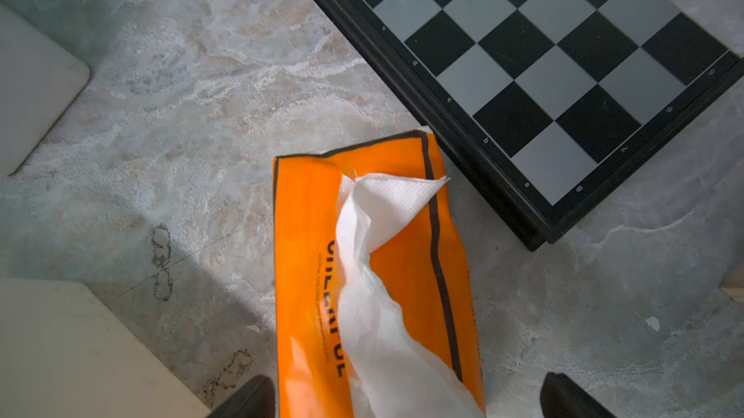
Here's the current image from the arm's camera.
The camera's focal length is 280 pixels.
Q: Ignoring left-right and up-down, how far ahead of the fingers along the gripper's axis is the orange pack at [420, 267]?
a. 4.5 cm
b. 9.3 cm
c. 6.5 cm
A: a
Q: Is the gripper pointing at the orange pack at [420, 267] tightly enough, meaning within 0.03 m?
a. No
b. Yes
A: b
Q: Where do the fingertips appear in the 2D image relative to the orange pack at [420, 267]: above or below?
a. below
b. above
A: a
